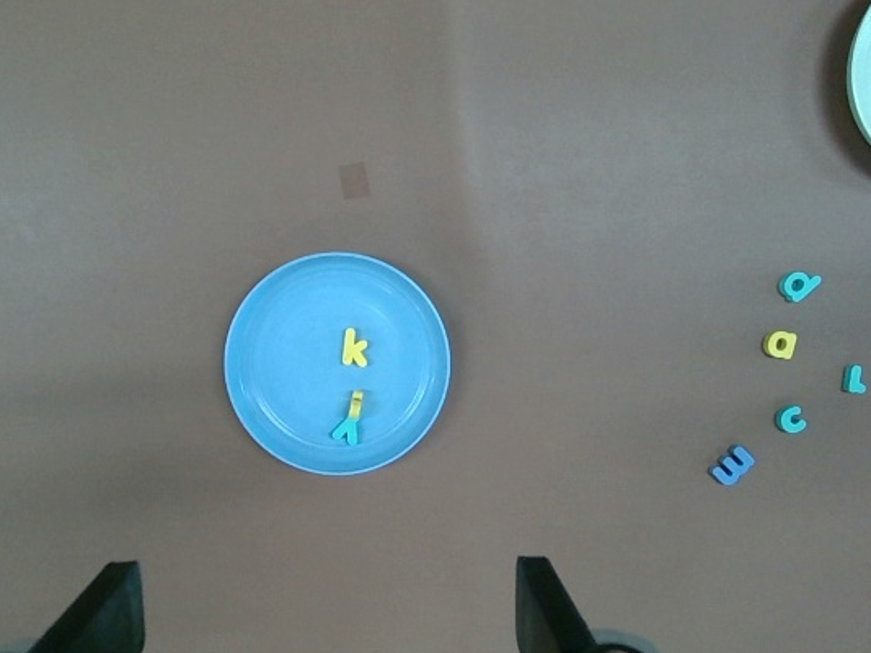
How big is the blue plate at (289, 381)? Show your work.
Physical span ≈ 19.7 cm
Edge pixels: (225, 364), (449, 364)
Apparent span = 449 - 225 = 224 px
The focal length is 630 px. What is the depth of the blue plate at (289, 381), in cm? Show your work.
Distance = focal length * physical span / apparent span = 630 * 19.7 / 224 = 55.4 cm
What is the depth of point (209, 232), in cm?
56.6
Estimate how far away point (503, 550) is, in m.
0.599
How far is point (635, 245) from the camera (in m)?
0.572
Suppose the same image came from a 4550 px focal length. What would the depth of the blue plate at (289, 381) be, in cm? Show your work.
Distance = focal length * physical span / apparent span = 4550 * 19.7 / 224 = 400.2 cm
